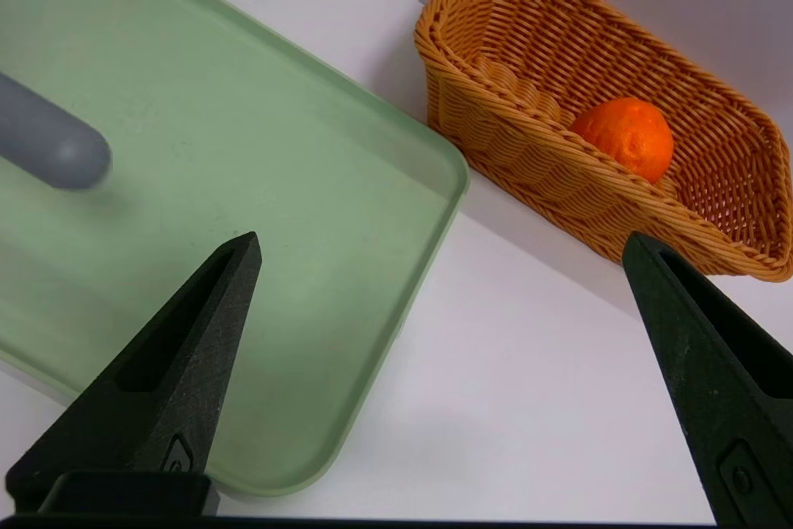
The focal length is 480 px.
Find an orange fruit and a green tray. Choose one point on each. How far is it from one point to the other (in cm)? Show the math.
Orange fruit: at (625, 127), depth: about 32.6 cm
Green tray: at (259, 148), depth: about 31.0 cm
Difference across the image: about 24.7 cm
Depth difference = 32.6 - 31.0 = 1.6 cm
Straight-line distance = sqrt(difference across the image^2 + depth difference^2) = sqrt(24.7^2 + 1.6^2) = 24.8 cm
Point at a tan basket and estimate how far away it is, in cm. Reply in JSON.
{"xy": [530, 59], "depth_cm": 42.6}
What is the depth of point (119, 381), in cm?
7.3
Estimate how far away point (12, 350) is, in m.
0.213
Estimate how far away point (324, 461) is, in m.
0.233
